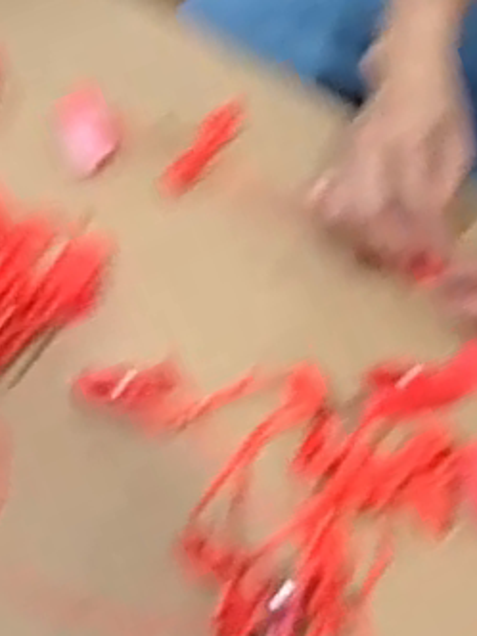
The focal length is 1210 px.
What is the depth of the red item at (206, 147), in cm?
70.7
